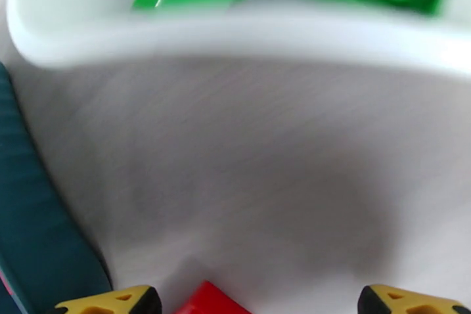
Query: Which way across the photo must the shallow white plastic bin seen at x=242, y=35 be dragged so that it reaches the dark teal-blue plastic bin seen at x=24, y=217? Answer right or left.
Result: left
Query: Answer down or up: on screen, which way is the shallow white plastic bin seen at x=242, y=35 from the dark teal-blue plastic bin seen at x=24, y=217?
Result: up
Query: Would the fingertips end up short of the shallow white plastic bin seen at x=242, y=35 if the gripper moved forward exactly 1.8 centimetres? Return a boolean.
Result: true
